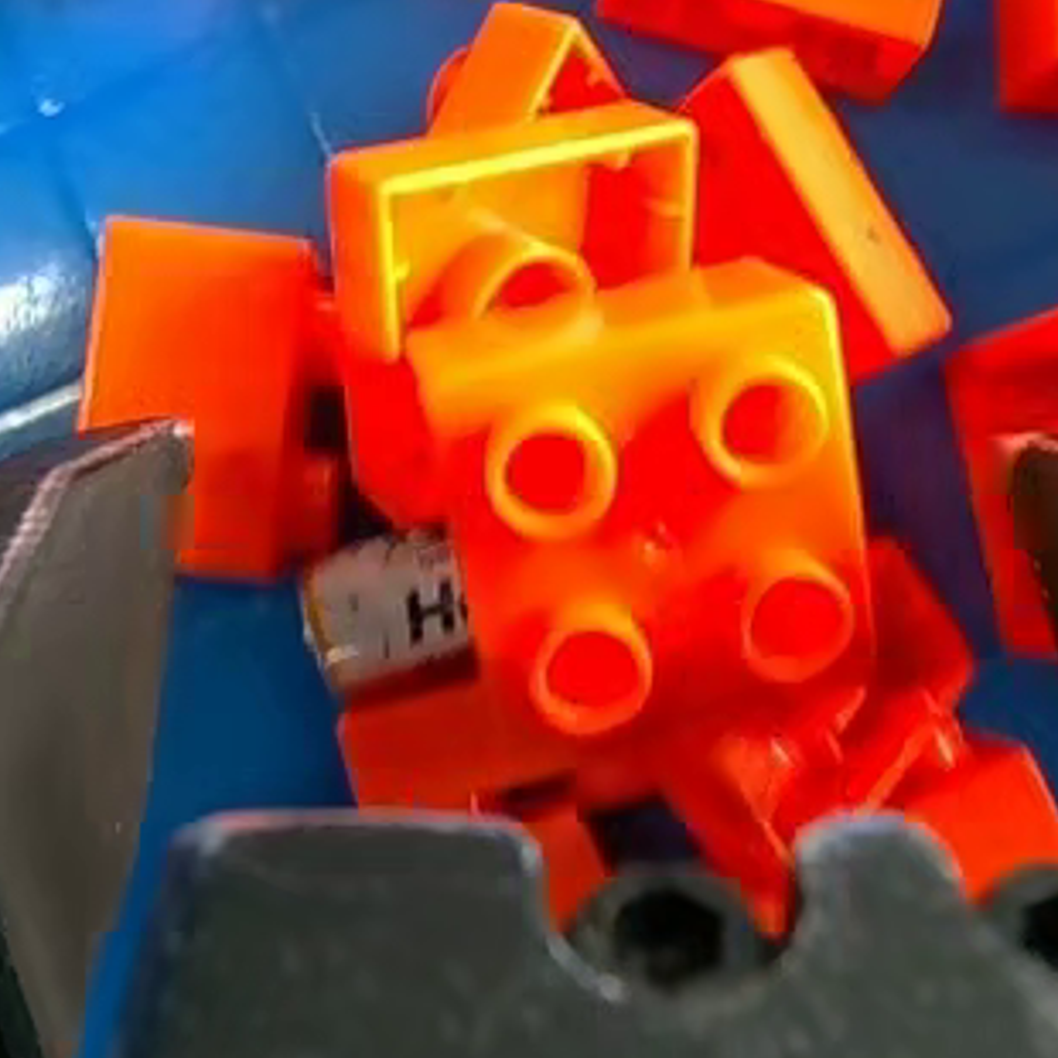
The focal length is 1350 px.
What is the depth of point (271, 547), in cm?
12.1
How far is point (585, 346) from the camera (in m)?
0.099
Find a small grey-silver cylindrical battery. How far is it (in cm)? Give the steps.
Pixel: (394, 612)
Edges: (373, 537), (397, 692)
Apparent size = √((397 - 373)² + (692 - 537)²) = 157 px
Actual size ≈ 1.4 cm
Distance = focal length × actual size / apparent size = 1350 × 1.4 / 157 = 12.0 cm
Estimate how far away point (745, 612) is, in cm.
10.1
